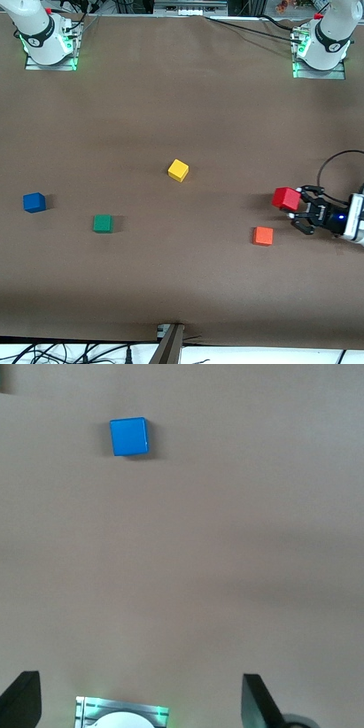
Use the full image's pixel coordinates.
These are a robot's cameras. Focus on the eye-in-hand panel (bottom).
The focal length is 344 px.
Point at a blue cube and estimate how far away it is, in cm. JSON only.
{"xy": [129, 435], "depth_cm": 48.1}
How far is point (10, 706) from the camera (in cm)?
12.1
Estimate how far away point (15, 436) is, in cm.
53.2
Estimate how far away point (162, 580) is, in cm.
61.9
